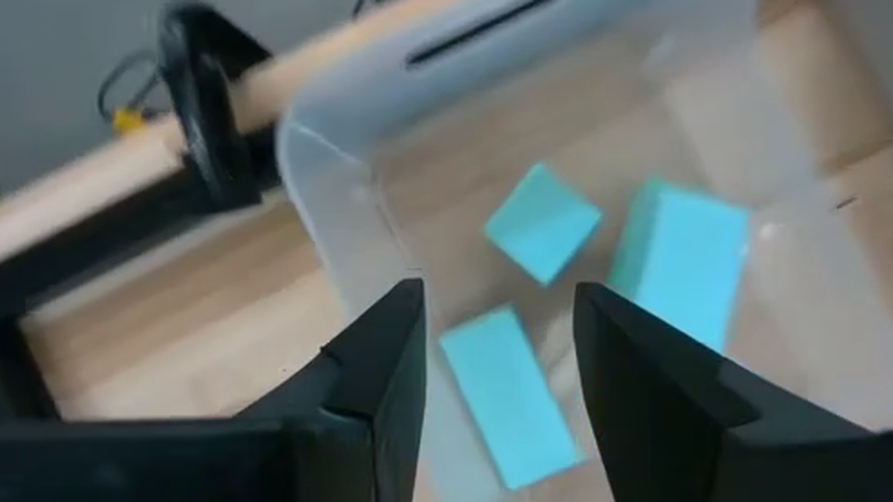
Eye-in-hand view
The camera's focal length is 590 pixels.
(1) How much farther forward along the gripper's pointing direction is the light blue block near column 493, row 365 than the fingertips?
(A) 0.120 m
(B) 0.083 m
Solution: B
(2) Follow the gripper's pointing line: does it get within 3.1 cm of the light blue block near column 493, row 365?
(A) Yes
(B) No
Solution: B
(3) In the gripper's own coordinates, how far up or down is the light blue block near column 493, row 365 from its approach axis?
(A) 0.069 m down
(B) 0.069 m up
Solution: A
